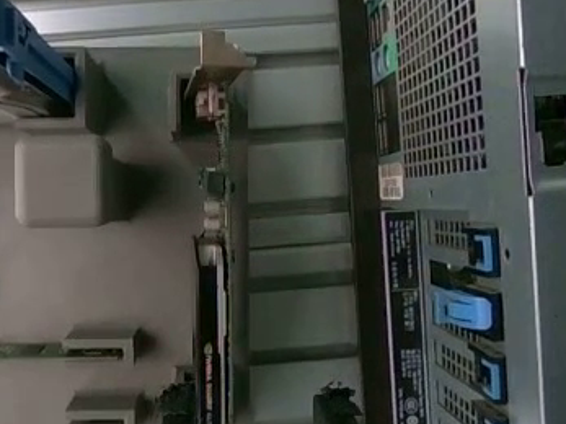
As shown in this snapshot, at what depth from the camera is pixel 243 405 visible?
0.348 m

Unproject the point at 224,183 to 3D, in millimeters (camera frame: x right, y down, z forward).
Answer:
(-25, -12, 270)

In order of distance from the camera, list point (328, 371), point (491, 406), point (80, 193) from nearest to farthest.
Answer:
point (80, 193) → point (491, 406) → point (328, 371)

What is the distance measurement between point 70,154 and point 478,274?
0.451 feet

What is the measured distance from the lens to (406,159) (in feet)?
0.966

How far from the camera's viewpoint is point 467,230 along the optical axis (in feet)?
0.736

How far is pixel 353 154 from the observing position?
1.101ft

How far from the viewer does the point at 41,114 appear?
0.942ft

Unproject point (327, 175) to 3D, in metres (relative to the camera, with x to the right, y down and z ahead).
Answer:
(0.023, -0.020, 0.351)

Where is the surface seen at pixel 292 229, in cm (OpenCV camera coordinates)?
(0.5, 0.9, 35.0)

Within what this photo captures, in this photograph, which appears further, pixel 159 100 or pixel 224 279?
pixel 159 100

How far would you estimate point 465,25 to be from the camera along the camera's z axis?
221mm

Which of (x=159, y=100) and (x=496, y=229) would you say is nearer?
(x=496, y=229)

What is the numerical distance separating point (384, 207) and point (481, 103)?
5.03 inches

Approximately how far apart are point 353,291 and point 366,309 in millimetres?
17

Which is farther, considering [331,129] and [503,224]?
[331,129]

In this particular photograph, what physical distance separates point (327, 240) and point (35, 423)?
18.5cm

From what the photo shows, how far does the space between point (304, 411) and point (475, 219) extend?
0.175 m

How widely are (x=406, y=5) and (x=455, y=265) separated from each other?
120mm

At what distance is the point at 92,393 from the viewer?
13.09 inches

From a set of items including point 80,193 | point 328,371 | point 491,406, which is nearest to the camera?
point 80,193

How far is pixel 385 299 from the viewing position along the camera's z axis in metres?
0.339

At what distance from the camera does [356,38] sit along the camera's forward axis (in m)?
0.333
